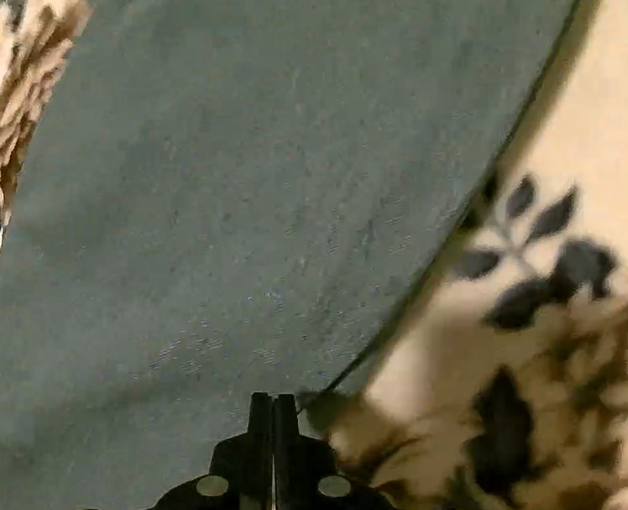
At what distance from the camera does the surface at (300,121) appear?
11.5 cm
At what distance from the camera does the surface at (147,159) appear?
13.4 cm
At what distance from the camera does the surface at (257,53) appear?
11.8 cm
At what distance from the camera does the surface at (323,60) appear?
11.1 cm
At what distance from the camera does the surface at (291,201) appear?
11.7 cm
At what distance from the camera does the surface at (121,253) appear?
14.1 cm
